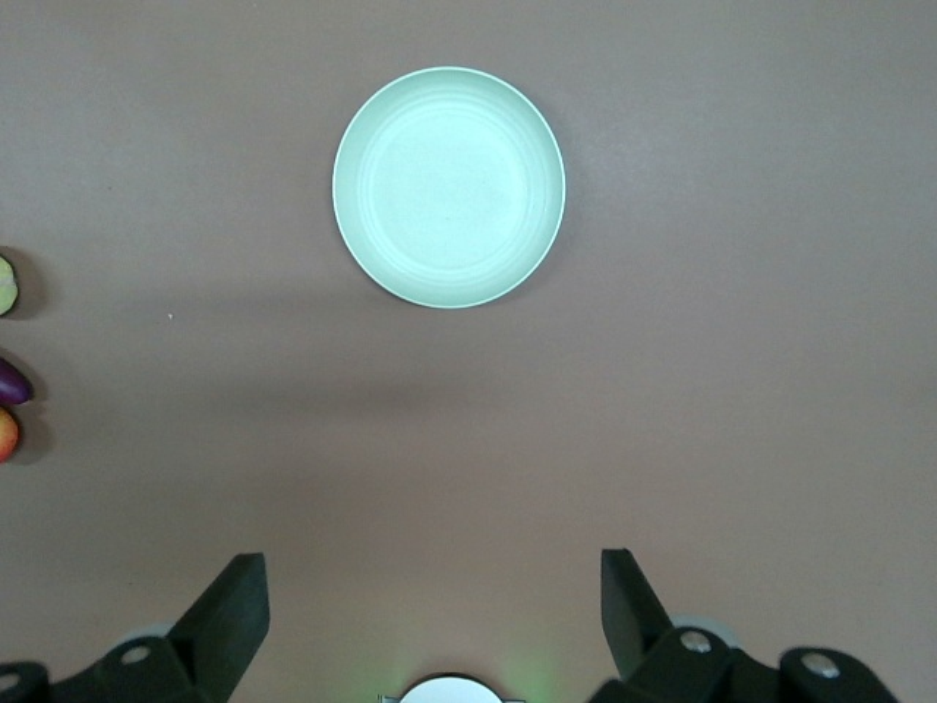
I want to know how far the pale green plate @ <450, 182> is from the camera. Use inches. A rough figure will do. 22in
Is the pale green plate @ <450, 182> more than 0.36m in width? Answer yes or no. No
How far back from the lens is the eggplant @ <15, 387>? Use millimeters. 600mm
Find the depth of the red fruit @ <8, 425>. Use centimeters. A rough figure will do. 61cm
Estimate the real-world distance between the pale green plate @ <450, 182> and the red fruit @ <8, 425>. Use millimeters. 542mm
